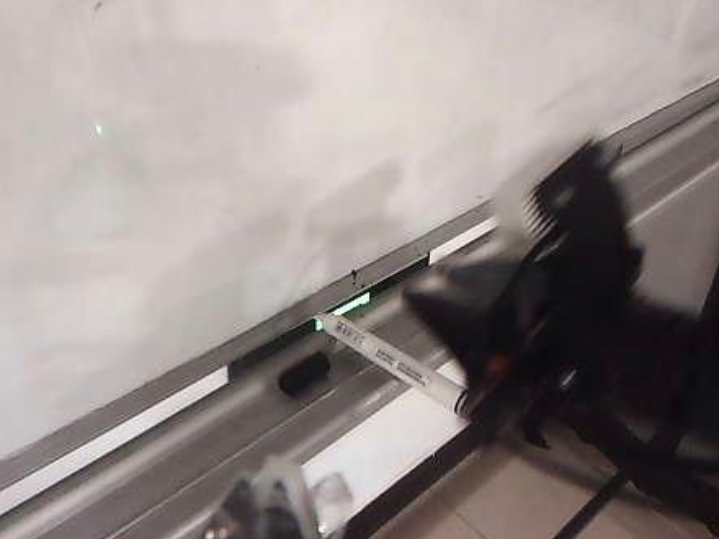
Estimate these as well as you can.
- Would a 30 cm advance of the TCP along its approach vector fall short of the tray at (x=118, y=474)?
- nope
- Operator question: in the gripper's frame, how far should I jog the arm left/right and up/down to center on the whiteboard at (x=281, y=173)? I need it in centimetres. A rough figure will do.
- In the end effector's frame, pointing the fingers straight at the whiteboard at (x=281, y=173) calls for a shift of 2 cm to the left and 10 cm down.
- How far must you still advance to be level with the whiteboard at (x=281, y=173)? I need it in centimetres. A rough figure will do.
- The remaining forward travel before the fingers are even with the whiteboard at (x=281, y=173) is 30 cm.
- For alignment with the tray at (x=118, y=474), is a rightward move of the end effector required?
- nope
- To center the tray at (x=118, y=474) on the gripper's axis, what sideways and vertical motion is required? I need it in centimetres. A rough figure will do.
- The sideways and vertical offset from the gripper's axis to the tray at (x=118, y=474) is 11 cm to the left and 25 cm down.
